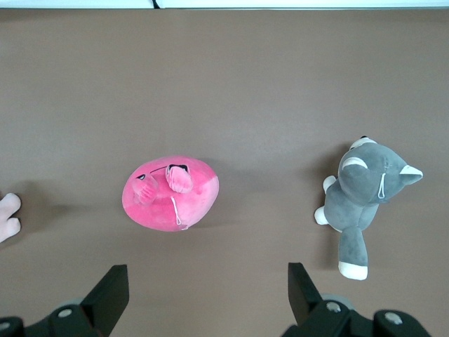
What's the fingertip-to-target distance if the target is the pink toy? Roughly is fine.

Around 308 mm

